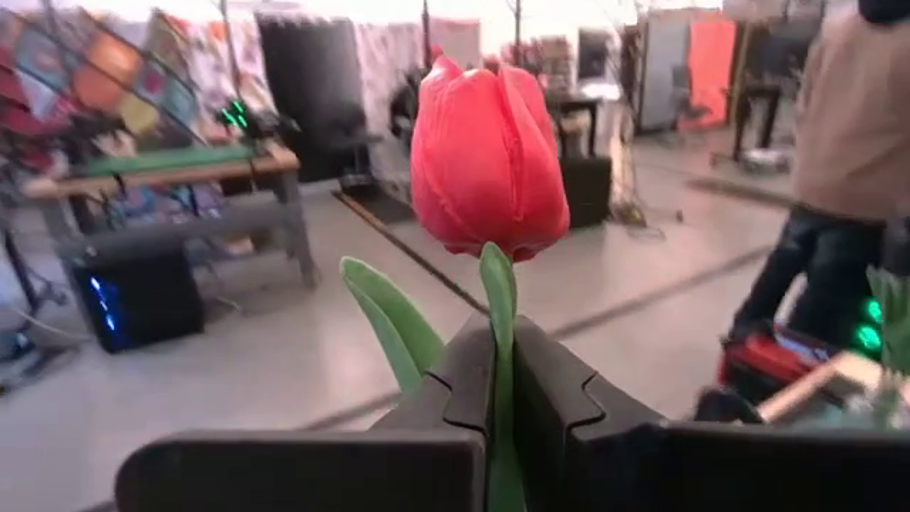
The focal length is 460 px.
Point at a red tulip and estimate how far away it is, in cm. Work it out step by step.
Location: (485, 164)
Edge pixels: (412, 149), (559, 170)
Span in the image = √((559 - 412)² + (170 - 149)²) = 148 px
True span ≈ 3.4 cm
Depth = focal length × true span / span in the image = 460 × 3.4 / 148 = 10.6 cm
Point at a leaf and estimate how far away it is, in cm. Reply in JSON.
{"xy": [421, 340], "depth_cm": 10.7}
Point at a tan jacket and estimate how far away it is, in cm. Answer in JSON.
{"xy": [850, 165], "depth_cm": 146.8}
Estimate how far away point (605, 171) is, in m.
3.726
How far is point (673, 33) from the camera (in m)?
5.612
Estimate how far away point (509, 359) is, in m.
0.086
